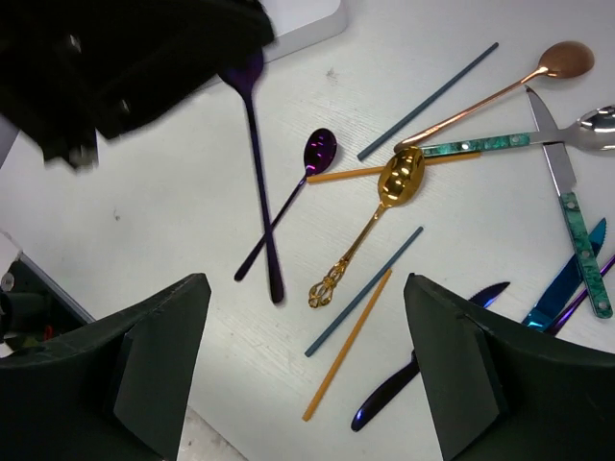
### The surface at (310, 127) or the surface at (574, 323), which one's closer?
The surface at (574, 323).

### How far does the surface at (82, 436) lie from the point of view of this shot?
Roughly 7.0 centimeters.

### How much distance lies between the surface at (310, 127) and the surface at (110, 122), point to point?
Roughly 32.1 centimeters.

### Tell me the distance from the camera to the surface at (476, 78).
Roughly 39.7 centimeters.

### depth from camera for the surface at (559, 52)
Roughly 36.3 centimeters.

